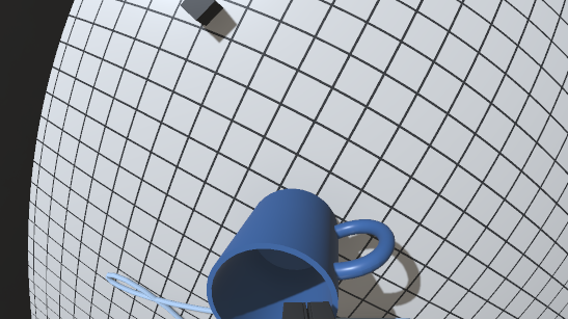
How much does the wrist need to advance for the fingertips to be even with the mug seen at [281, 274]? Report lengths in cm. 8.7 cm
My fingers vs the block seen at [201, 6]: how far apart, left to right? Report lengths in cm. Left: 6.7 cm
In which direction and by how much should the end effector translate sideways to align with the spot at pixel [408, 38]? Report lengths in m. Right: 0.079 m
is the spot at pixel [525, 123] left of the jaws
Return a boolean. False
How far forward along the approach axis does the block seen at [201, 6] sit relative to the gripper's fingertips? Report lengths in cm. 9.7 cm
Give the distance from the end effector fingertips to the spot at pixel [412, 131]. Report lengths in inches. 5.8 in
